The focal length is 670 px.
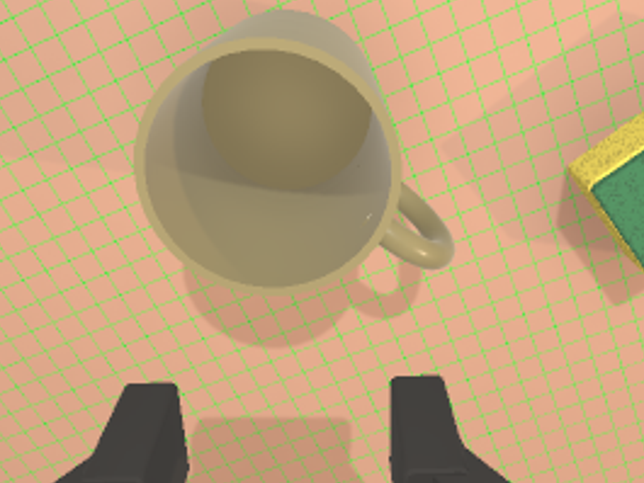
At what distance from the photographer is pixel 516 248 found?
30.7 centimetres

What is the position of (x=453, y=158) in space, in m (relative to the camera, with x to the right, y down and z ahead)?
(0.057, -0.035, 0.292)

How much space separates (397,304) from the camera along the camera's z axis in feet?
1.047

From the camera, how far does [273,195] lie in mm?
284

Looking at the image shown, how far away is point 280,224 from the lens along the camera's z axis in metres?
0.254

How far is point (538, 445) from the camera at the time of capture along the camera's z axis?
35.1cm

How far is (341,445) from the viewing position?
0.352 meters

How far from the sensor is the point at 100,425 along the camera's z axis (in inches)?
13.69

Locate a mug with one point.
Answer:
(278, 161)

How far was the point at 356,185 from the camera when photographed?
0.255m
